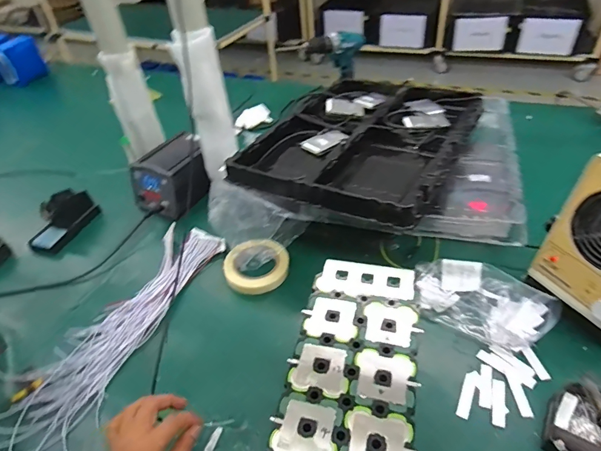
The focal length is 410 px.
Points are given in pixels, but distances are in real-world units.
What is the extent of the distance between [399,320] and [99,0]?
789 mm

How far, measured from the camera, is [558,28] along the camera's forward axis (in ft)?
7.50

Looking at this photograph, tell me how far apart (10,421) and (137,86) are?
624 mm

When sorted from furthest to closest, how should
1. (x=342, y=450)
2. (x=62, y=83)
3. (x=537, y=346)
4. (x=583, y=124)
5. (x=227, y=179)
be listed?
(x=62, y=83) → (x=583, y=124) → (x=227, y=179) → (x=537, y=346) → (x=342, y=450)

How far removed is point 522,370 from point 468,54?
2505 mm

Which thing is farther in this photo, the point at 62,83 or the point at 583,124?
the point at 62,83

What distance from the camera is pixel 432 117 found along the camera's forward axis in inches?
33.35

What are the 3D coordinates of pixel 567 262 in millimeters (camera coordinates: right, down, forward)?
(385, 54, 587)

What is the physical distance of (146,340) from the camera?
652 millimetres

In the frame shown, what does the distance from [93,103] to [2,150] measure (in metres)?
0.38

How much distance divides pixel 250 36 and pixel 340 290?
7.731ft

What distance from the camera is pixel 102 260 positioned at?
0.79 meters

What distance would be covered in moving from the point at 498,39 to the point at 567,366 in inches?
96.00

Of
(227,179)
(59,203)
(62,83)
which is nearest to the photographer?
(227,179)

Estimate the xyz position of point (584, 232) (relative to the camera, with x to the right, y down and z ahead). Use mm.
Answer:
(388, 9, 556)

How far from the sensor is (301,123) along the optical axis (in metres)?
0.84

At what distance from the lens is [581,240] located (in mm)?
563

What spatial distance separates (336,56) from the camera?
109.3 centimetres

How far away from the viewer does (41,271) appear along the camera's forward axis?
80.2 centimetres

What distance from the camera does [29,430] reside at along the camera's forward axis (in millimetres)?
551

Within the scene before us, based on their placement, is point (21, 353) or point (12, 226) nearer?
point (21, 353)

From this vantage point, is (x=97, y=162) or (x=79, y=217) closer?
(x=79, y=217)

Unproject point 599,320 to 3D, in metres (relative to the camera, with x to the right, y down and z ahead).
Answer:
(0.404, 0.129, 0.552)
